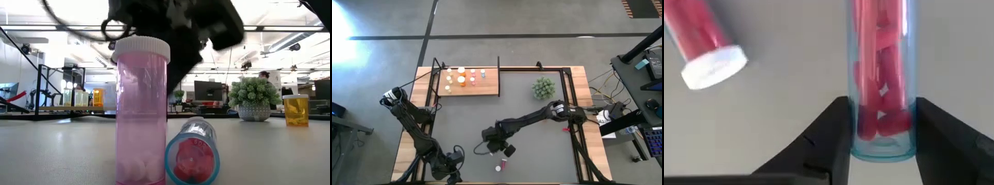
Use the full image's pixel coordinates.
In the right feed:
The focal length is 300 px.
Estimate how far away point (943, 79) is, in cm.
13.8
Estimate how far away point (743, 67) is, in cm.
14.2
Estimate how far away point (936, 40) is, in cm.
13.8
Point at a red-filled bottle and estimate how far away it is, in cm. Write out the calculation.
Pixel: (880, 56)
Opposite edges: (848, 58), (916, 58)
Apparent size = 916 - 848 = 68 px
Real size: about 2.2 cm
Depth = focal length * real size / apparent size = 300 * 2.2 / 68 = 9.7 cm
